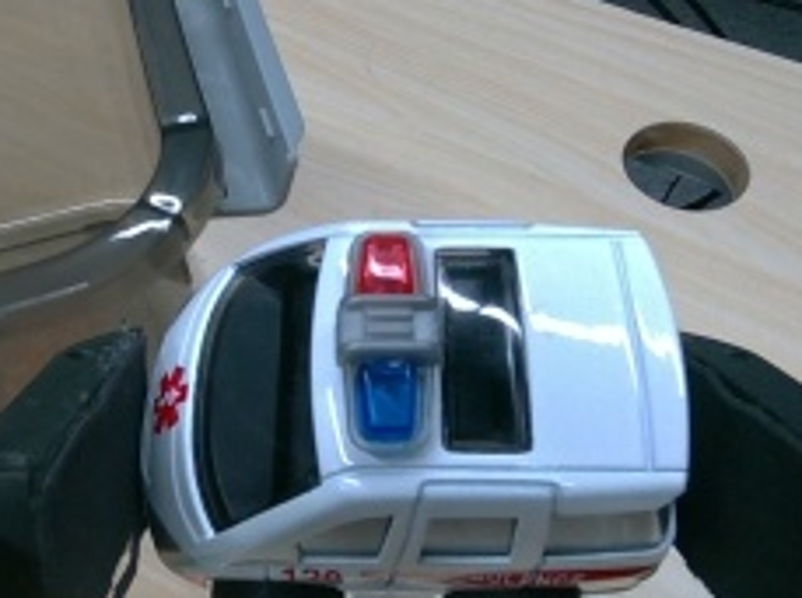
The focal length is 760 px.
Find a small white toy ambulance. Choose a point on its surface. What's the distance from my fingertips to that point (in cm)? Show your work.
Where the fingertips would meet: at (387, 387), depth ≈ 11.2 cm
Small white toy ambulance: at (418, 417), depth ≈ 7.5 cm
Forward = object depth - fingertip depth = 7.5 - 11.2 = -3.7 cm
Right of the fingertips ≈ 0.0 cm
Down from the fingertips ≈ 0.0 cm
Total distance = √(forward² + right² + down²) = √((-3.7)² + 0.0² + 0.0²) = 3.7 cm
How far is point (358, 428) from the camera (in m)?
0.076
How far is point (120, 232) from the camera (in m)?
0.141
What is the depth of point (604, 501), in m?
0.076
